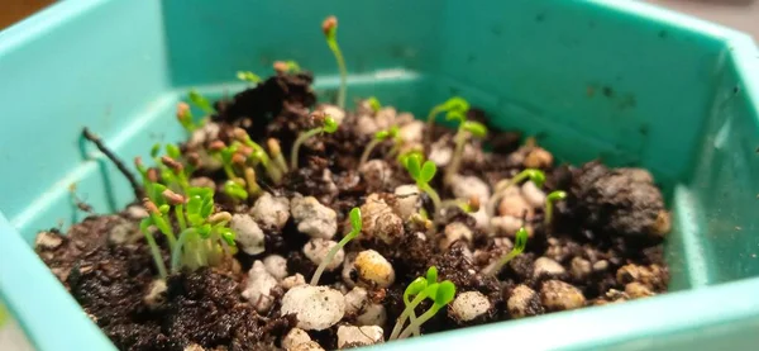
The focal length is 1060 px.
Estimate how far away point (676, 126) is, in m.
0.18
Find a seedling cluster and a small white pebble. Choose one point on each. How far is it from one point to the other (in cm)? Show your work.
Seedling cluster: at (419, 297), depth ≈ 14.8 cm
Small white pebble: at (314, 307), depth ≈ 15.6 cm
Offset in the image plane ≈ 1.5 cm
Depth offset = 15.6 − 14.8 = 0.8 cm
Distance = √(offset in the image plane² + depth offset²) = √(1.5² + 0.8²) = 1.7 cm
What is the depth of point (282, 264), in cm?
16.9
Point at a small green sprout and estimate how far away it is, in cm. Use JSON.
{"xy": [338, 53], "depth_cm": 19.4}
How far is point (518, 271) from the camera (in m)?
0.17
